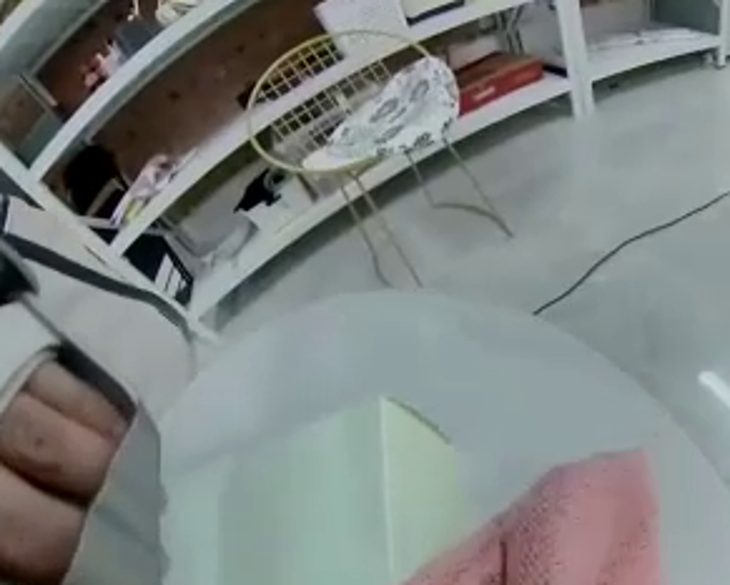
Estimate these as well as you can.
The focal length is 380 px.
Query: Is it point (x=289, y=297) or point (x=635, y=573) that's closer to the camera? Answer in a sentence.
Result: Weighing point (x=289, y=297) against point (x=635, y=573) for camera distance, the nearer is point (x=635, y=573).
Query: For this image, is the camera closer to point (x=633, y=74) or not, when compared with point (x=598, y=254)?
Result: nope
Query: Check: point (x=410, y=177) nearer than 3 feet to camera?
Result: nope
Query: Which has the lower depth value, point (x=666, y=199) or point (x=264, y=219)? Answer in a sentence.
Result: Of the two, point (x=666, y=199) and point (x=264, y=219), the one nearest the camera is point (x=666, y=199).
